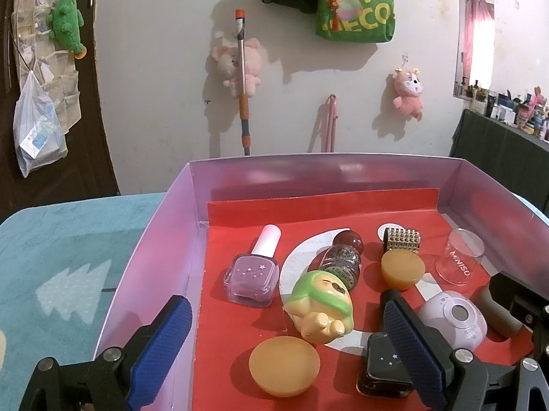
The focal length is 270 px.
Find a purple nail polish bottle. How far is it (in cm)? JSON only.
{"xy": [251, 279], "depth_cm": 18.2}
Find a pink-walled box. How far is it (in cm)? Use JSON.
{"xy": [165, 265], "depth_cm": 16.2}
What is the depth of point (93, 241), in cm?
23.9
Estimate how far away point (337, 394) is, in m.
0.126
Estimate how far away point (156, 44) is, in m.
0.820
